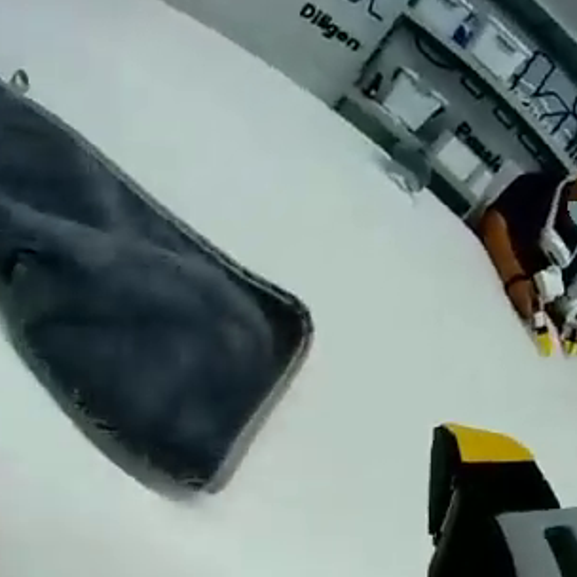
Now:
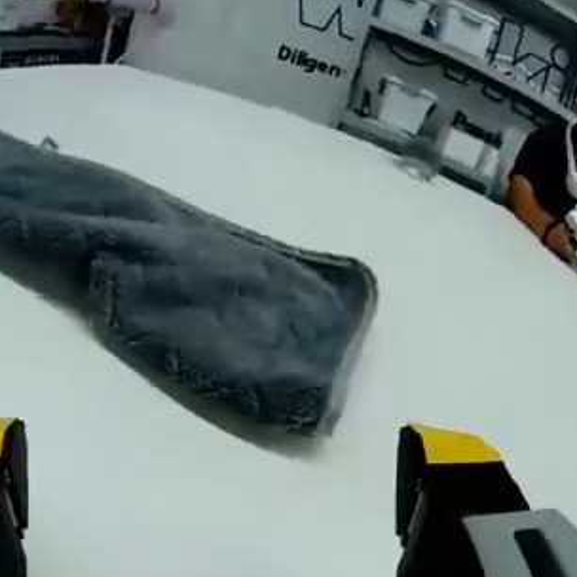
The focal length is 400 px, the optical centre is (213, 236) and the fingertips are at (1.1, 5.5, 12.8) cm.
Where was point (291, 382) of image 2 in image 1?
[189, 433]
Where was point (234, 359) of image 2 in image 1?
[137, 400]
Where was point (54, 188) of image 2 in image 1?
[5, 152]
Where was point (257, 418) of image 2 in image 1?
[149, 466]
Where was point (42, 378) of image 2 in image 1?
out of view
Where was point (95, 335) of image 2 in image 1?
[13, 343]
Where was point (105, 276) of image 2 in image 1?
[29, 283]
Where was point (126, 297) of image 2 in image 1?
[45, 311]
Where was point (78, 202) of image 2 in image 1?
[26, 176]
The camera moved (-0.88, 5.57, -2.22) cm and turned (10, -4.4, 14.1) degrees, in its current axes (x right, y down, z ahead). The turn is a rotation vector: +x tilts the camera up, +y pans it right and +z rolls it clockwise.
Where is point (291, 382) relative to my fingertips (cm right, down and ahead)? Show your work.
Match in image 1: (189, 433)
Lens distortion: too large to triangulate
Estimated depth ≈ 17.2 cm
Right of the camera ≈ 3.6 cm
Down from the camera ≈ 6.7 cm
Offset = (right, down, depth) − fingertips = (3.6, 6.7, 17.2) − (1.1, 5.5, 12.8) = (2.5, 1.2, 4.4) cm
Would closing now pinch that exact spot? no
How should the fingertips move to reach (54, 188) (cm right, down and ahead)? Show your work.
Match in image 1: (5, 152)
Lens distortion: significant, but it mostly cancels in the depth
Without the rotation = (5, 152) rotated by (-10, 4.4, -14.1) degrees = (39, 271)
Disparity in y = 271 − 188 = 83 px
Pixels from centre = 271 − 236 = 35 px
Depth = (focal length × move down − pixels from centre × move ahead) ÷ disparity = (400 × 5.57 − 35 × (-2.22)) ÷ 83 = (2228 − (-77.7)) ÷ 83 = 2305.7 ÷ 83 = 27.8 cm
Right of the camera ≈ -11.8 cm
Down from the camera ≈ -3.5 cm
Offset = (right, down, depth) − fingertips = (-11.8, -3.5, 27.8) − (1.1, 5.5, 12.8) = (-12.9, -9.0, 15.0) cm
Would closing now pinch that exact spot? no
